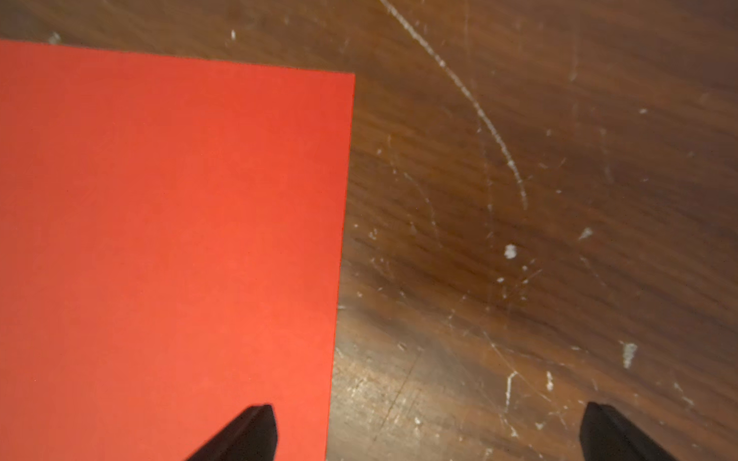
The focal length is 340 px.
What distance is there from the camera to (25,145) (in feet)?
0.549

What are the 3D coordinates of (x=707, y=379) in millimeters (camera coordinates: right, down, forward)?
(130, 53, 111)

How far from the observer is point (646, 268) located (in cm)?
11.4

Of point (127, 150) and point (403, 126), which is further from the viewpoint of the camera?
point (127, 150)

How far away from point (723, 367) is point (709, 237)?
0.156 feet

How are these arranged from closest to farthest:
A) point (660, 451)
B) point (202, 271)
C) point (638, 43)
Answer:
1. point (660, 451)
2. point (638, 43)
3. point (202, 271)

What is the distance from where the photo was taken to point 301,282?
14.4cm

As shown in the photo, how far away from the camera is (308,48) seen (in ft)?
0.450

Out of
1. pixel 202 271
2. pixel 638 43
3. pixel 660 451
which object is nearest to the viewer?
pixel 660 451

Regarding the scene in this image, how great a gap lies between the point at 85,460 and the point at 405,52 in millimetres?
220

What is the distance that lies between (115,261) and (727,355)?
252 mm

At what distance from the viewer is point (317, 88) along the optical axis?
0.137m

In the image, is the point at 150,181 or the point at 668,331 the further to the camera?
the point at 150,181

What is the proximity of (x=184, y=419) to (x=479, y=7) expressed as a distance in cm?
20.1

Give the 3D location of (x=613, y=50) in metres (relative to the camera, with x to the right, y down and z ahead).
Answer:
(0.089, -0.062, 0.112)

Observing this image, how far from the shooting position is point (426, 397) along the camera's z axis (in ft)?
0.443

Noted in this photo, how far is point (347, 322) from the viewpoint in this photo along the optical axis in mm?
141

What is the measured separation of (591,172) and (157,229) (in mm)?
178

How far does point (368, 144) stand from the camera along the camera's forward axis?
0.440ft

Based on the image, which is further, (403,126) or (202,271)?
(202,271)

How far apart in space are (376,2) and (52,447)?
0.762ft

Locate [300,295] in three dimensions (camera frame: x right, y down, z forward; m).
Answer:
(-0.027, 0.025, 0.144)

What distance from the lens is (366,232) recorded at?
137 millimetres
